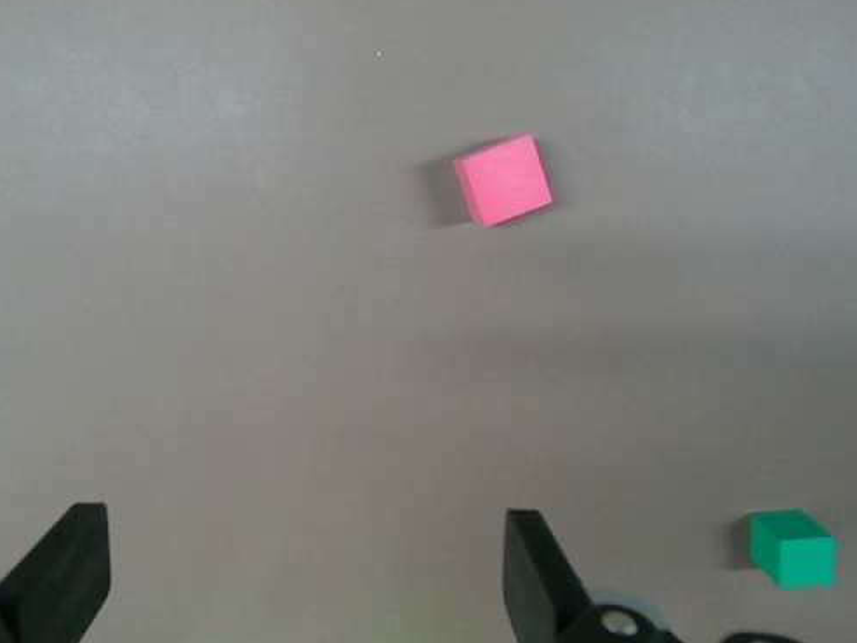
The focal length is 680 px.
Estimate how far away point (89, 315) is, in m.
0.644
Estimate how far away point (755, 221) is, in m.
0.611
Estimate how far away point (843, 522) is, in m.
0.664
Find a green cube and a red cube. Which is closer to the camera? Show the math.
Green cube: at (793, 546), depth ≈ 61.9 cm
Red cube: at (503, 181), depth ≈ 55.2 cm
Compare the depths: 55.2 < 61.9
Answer: red cube
